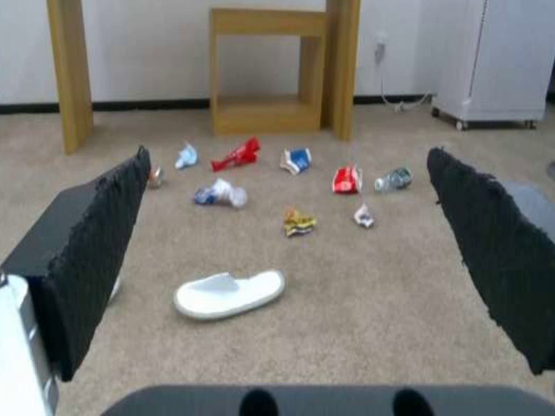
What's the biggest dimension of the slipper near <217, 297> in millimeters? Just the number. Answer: 254
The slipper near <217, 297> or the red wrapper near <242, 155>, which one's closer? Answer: slipper
